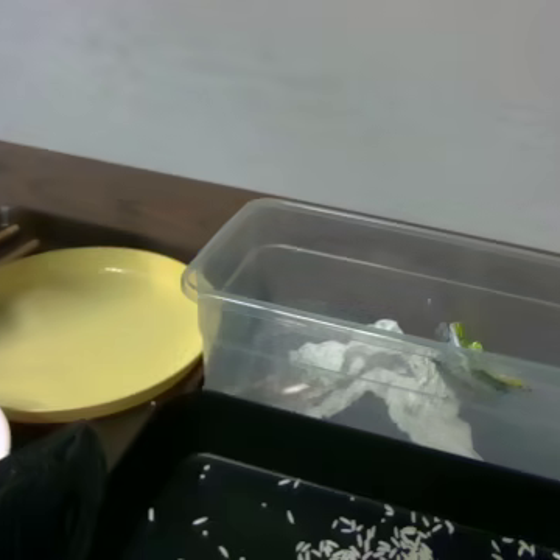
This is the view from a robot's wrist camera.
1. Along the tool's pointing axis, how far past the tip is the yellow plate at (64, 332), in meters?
0.232 meters
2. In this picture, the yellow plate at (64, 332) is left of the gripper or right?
left
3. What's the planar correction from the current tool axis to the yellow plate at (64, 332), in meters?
0.197 meters to the left, then 0.110 meters down
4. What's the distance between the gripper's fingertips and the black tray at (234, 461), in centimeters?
20.8 centimeters
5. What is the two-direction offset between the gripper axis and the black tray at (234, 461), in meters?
0.062 meters to the left, then 0.140 meters down
